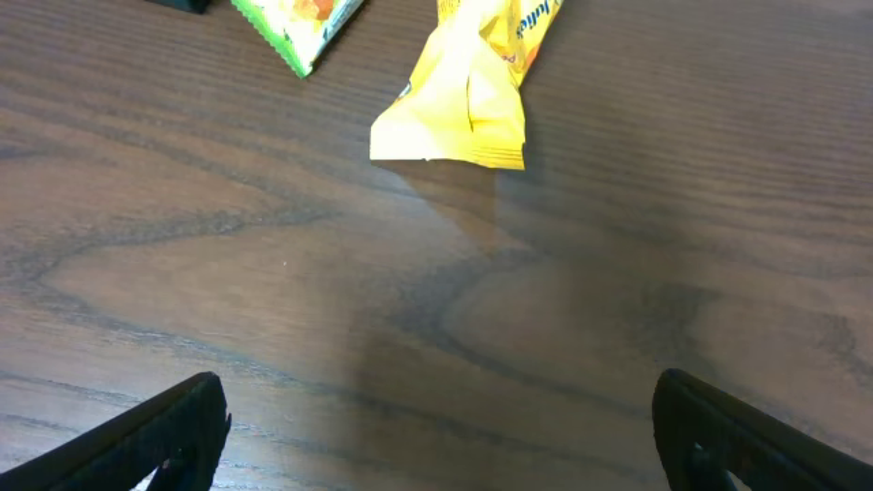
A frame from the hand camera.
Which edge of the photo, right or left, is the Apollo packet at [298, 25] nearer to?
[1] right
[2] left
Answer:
2
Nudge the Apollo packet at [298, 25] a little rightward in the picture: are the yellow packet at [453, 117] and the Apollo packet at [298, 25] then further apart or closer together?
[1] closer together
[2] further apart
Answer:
1
